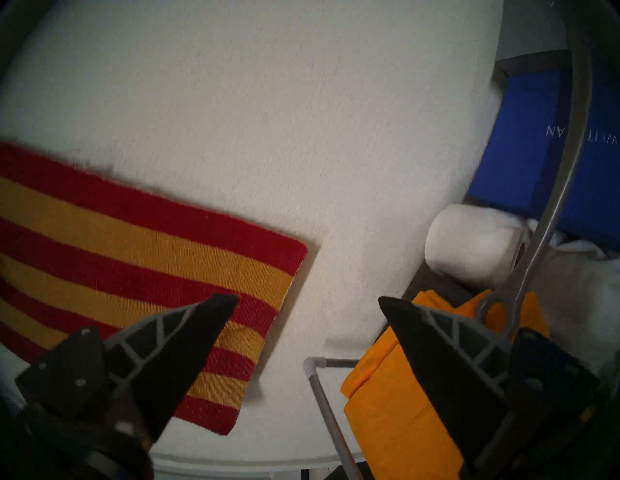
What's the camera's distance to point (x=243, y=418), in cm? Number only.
40
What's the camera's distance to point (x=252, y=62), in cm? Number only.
21
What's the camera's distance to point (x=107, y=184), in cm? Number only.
21
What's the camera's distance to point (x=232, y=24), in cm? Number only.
19
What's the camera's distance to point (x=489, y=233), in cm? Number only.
23
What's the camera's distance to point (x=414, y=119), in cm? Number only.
27
